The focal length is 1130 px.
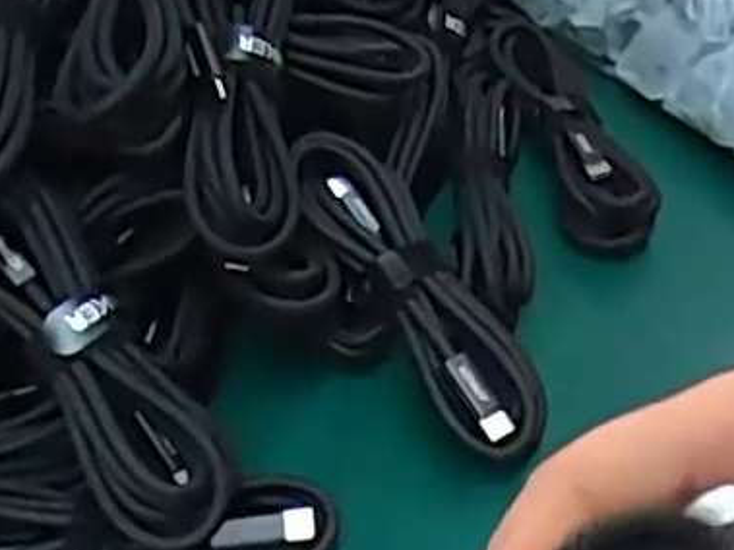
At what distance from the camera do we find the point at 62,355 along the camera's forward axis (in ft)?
0.95

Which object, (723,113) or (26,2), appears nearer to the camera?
(26,2)

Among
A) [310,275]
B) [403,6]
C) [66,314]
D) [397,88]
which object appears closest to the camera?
[66,314]

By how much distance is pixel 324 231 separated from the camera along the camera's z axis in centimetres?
33.5

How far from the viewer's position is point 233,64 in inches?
12.65

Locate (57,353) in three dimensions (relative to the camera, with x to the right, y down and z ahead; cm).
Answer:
(-7.9, 2.0, 29.1)

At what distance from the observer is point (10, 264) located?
29.6 cm

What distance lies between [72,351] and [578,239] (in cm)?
17.3

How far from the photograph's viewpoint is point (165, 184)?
0.32 metres

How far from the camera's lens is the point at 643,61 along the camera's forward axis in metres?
0.43

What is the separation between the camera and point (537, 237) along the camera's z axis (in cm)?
39.4

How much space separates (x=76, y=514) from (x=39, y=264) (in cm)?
6.6

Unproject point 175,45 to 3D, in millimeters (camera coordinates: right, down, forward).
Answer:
(-52, -62, 310)

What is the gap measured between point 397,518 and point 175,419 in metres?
0.07

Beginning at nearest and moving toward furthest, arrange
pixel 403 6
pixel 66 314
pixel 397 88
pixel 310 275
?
1. pixel 66 314
2. pixel 310 275
3. pixel 397 88
4. pixel 403 6

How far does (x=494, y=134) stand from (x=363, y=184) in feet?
0.22

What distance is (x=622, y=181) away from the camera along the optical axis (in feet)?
1.24

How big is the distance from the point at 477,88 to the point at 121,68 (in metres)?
0.15

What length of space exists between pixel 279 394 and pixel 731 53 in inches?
7.98

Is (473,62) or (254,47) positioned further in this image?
(473,62)

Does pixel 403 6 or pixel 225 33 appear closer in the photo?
pixel 225 33

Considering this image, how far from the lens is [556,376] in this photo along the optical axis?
41.9cm

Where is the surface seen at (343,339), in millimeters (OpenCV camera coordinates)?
(-7, 20, 343)
